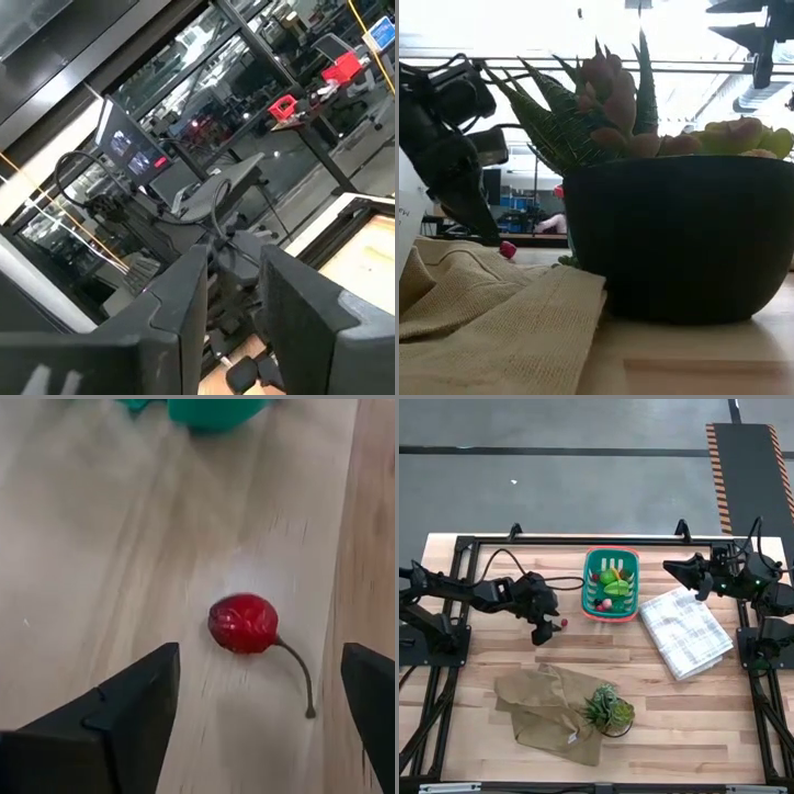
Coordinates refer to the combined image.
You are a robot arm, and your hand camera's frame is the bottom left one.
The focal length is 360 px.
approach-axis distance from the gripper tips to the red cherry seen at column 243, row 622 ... 12 millimetres
